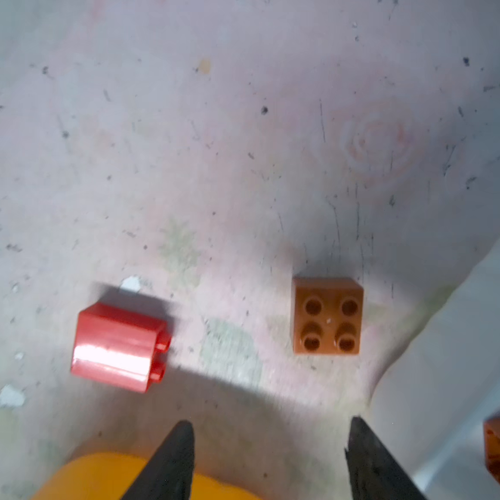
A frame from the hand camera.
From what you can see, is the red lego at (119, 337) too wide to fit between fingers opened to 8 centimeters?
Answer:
nope
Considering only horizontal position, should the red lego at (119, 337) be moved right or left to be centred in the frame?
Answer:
right
